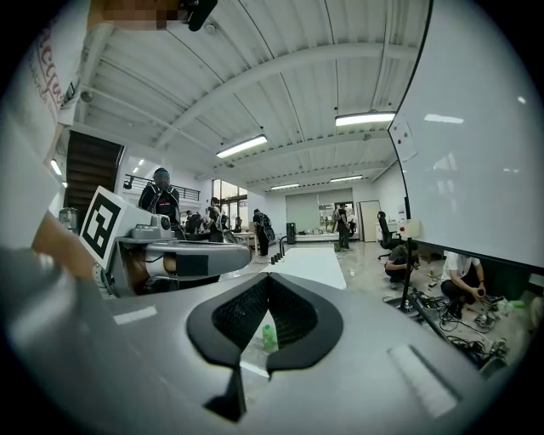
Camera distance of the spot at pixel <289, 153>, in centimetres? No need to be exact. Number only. 273
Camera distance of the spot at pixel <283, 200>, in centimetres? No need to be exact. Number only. 517
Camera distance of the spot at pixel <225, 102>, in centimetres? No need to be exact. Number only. 150
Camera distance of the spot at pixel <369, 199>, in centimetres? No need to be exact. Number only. 442
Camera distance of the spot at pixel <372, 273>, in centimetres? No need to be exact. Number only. 182
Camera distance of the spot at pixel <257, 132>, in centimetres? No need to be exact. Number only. 228
